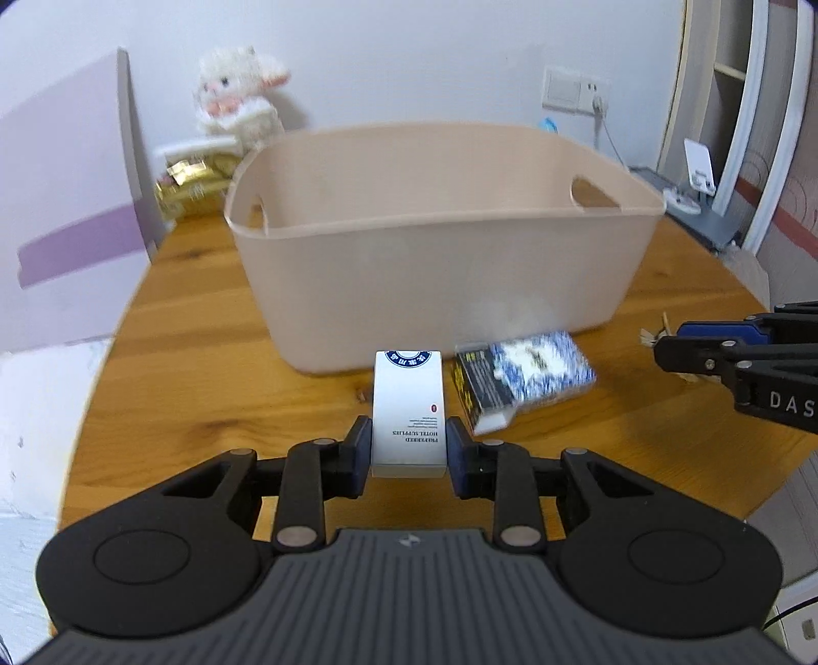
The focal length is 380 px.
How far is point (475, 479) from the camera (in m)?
0.098
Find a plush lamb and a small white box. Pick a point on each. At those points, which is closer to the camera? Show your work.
Plush lamb: pixel (234, 77), depth ~ 42.7 cm
Small white box: pixel (407, 400), depth ~ 15.7 cm
Comparison: 15.7 < 42.7
Closer to the camera: small white box
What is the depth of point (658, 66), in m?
0.599
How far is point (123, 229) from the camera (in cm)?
52.1
